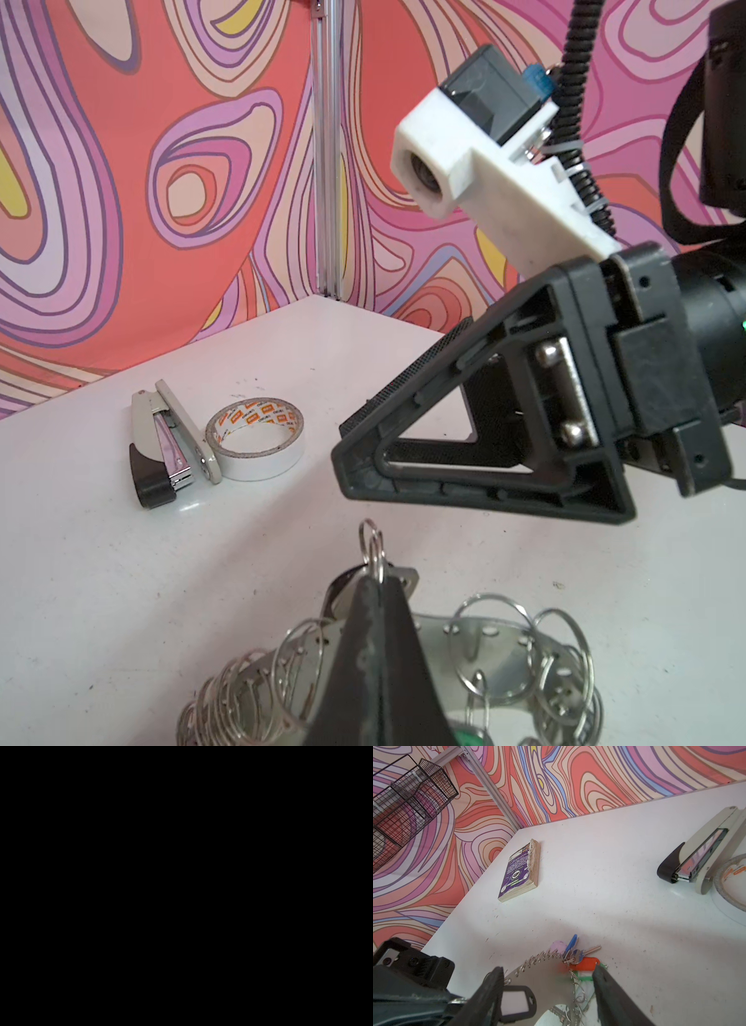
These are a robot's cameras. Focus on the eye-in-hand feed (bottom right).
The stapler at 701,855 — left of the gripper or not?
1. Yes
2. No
2.
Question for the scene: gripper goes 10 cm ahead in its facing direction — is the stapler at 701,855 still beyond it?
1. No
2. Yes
2.
